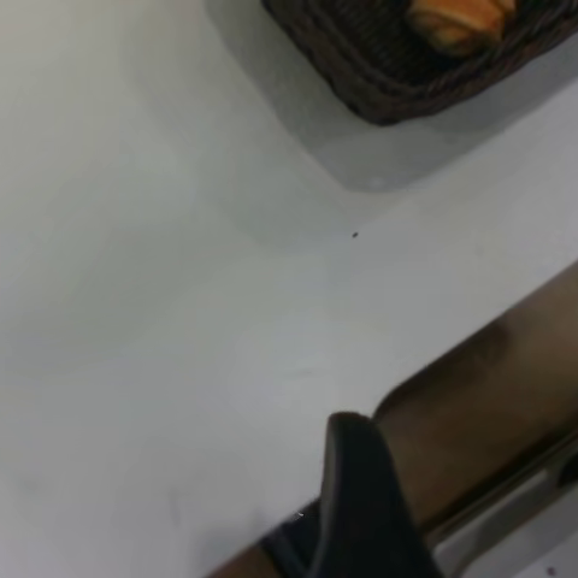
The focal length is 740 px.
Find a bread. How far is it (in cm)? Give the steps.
Pixel: (459, 27)
Opposite edges: (414, 28), (503, 28)
Span in the image = 503 - 414 = 89 px
Physical span ≈ 4.9 cm
Depth = focal length · physical span / span in the image = 740 · 4.9 / 89 = 40.7 cm
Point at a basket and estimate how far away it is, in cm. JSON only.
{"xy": [371, 81], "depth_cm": 36.7}
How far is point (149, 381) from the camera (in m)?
0.442
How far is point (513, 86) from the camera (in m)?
0.464
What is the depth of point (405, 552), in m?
0.086
